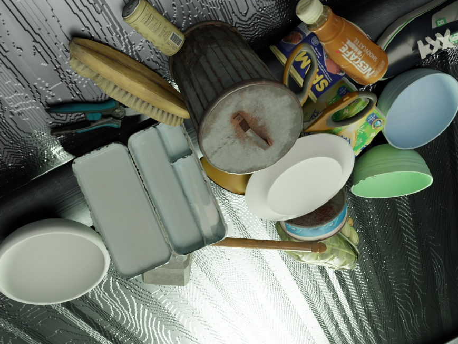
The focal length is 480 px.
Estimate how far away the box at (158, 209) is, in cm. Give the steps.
Edges: (136, 132), (189, 254)
Actual size ≈ 20.3 cm
Size in the image = √((189 − 136)² + (254 − 132)²) = 133 px
Depth = focal length × actual size / size in the image = 480 × 20.3 / 133 = 73.3 cm
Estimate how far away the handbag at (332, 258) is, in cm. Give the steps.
Edges: (280, 239), (358, 237)
Actual size ≈ 15.5 cm
Size in the image = √((358 − 280)² + (239 − 237)²) = 78 px
Depth = focal length × actual size / size in the image = 480 × 15.5 / 78 = 95.4 cm
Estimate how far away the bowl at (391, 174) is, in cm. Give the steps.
Edges: (350, 188), (433, 181)
Actual size ≈ 15.8 cm
Size in the image = √((433 − 350)² + (188 − 181)²) = 83 px
Depth = focal length × actual size / size in the image = 480 × 15.8 / 83 = 91.4 cm
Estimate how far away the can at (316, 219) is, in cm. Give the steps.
Edges: (276, 224), (343, 189)
Actual size ≈ 13.8 cm
Size in the image = √((343 − 276)² + (224 − 189)²) = 76 px
Depth = focal length × actual size / size in the image = 480 × 13.8 / 76 = 87.2 cm
